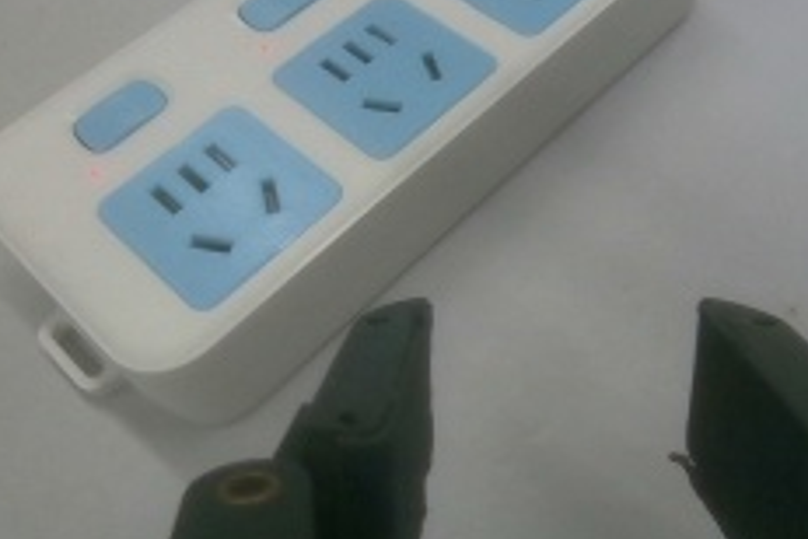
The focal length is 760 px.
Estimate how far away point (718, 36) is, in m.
0.19
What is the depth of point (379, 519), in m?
0.07
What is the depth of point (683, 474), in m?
0.14
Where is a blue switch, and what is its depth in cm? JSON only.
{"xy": [134, 106], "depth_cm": 15.0}
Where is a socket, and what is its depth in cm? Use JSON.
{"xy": [390, 68], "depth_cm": 15.2}
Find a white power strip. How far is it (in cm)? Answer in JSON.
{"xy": [222, 190], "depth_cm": 14.0}
